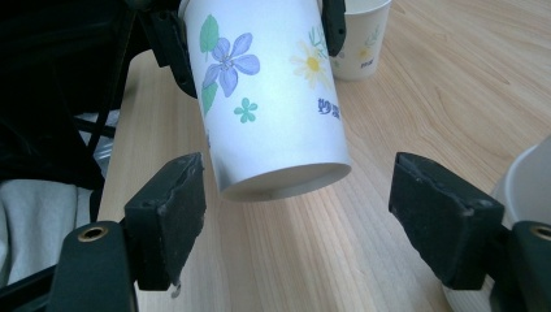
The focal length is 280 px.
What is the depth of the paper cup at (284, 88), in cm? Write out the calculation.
True size ≈ 5.1 cm
Edges: (201, 106), (332, 79)
Apparent size = √((332 - 201)² + (106 - 79)²) = 134 px
Distance from the camera = focal length × true size / apparent size = 280 × 5.1 / 134 = 10.7 cm
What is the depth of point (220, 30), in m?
0.10
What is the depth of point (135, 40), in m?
0.47
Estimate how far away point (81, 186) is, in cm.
37.1
